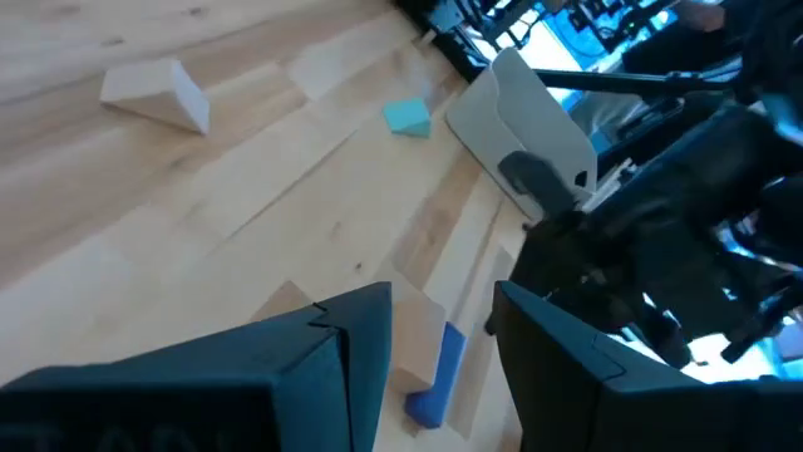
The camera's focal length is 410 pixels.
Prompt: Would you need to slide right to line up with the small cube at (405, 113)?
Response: no

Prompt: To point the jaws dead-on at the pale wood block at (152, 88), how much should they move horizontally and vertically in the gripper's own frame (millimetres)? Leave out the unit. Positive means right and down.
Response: -157, -53

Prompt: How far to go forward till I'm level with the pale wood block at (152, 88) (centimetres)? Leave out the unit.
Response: 15.0

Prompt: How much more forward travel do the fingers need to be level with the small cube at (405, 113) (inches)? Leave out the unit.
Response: 13.2

